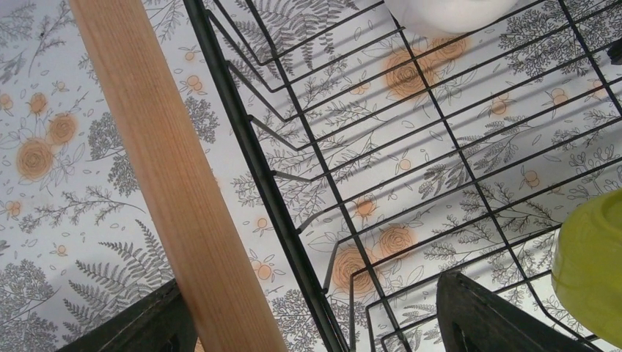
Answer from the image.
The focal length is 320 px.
Q: Turn this picture through a half turn: is the yellow-green bowl at (588, 253) then on the right or left of it?
A: left
Q: Of the two sideways gaps around the wooden handle, is the gap to the left border the smaller one?
A: yes
Q: If this image were displayed mirrored, would the yellow-green bowl at (588, 253) show up on the left or right half?
A: left
